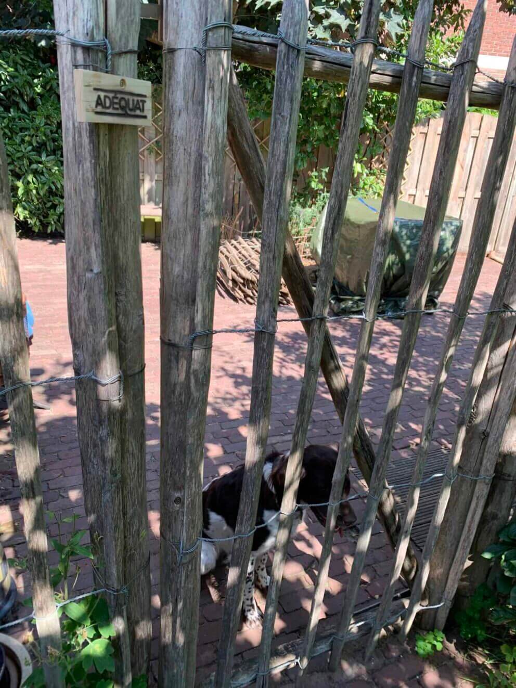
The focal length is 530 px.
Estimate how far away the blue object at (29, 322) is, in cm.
425.4
